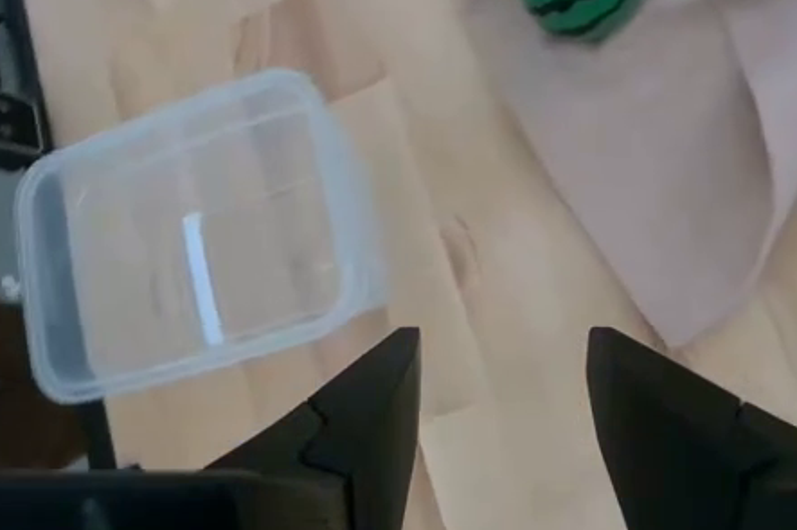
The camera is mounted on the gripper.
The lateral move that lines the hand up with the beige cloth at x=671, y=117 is 0.096 m right.
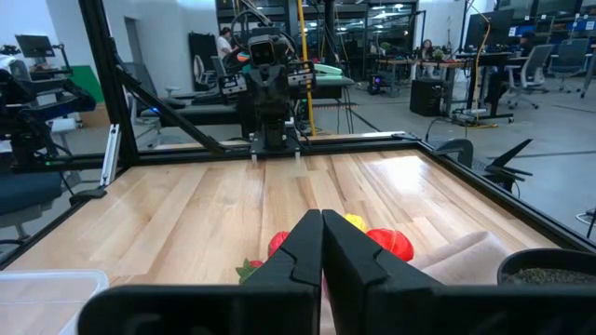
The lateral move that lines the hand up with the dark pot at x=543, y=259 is 0.188 m right.
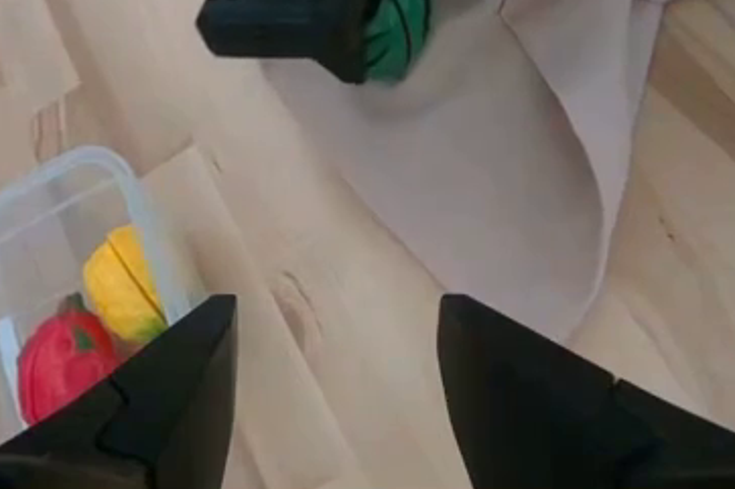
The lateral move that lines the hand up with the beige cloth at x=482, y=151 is 0.085 m right.
